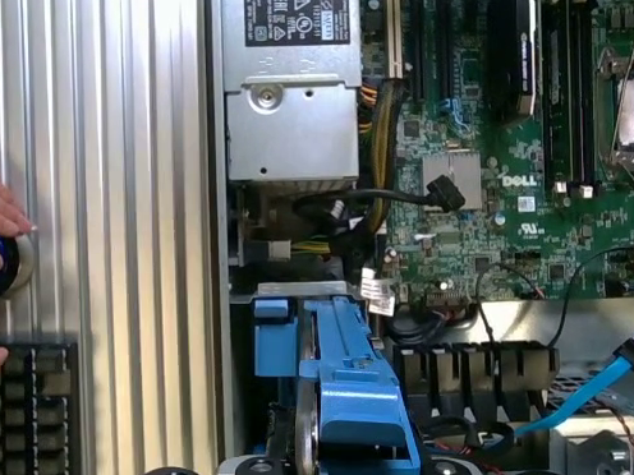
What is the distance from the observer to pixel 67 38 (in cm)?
40.4

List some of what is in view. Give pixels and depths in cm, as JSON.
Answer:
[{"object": "round knob", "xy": [8, 258], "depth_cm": 37.6}]

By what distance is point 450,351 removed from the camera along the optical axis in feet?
1.070

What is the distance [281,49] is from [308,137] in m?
0.044

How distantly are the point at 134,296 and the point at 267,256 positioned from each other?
186 mm

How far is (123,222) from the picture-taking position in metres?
0.407

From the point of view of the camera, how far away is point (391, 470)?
0.095 meters

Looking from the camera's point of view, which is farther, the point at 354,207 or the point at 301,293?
the point at 354,207

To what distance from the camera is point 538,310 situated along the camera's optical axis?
16.26 inches

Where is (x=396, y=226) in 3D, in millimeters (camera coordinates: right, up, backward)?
(62, 8, -393)

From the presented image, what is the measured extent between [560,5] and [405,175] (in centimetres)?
16.8

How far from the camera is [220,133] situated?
238 millimetres

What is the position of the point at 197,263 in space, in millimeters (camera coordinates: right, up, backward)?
(-98, -21, -408)

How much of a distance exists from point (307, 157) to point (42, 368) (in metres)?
0.281

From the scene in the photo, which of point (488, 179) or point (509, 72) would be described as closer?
point (509, 72)

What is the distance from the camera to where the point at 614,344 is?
0.412 meters

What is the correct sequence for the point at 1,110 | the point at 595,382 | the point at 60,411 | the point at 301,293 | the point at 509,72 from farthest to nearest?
the point at 1,110, the point at 60,411, the point at 509,72, the point at 595,382, the point at 301,293

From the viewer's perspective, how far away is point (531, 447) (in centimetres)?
31.6
